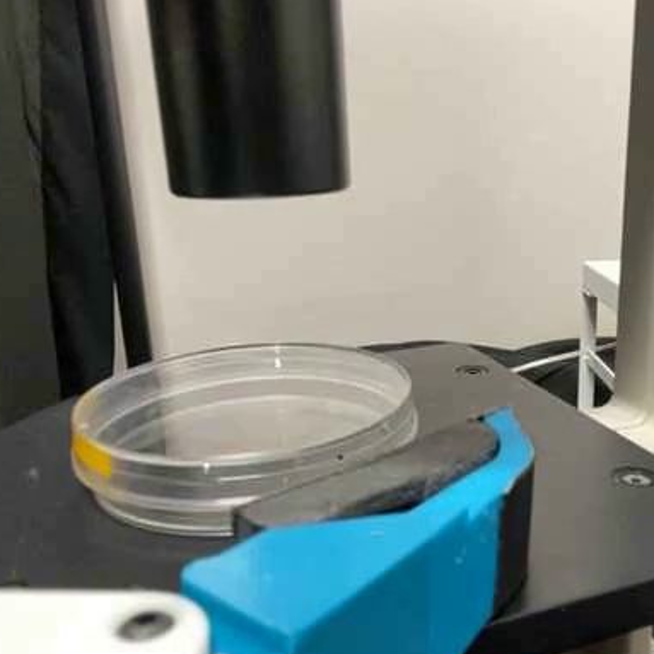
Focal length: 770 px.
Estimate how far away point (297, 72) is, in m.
0.174
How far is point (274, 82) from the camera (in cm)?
17.2
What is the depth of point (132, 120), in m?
1.009
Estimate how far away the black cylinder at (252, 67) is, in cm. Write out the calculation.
Physical size ≈ 4.2 cm
Edge pixels: (156, 72), (342, 64)
Apparent size = √((342 - 156)² + (72 - 64)²) = 186 px
Depth = focal length · physical size / apparent size = 770 · 4.2 / 186 = 17.4 cm
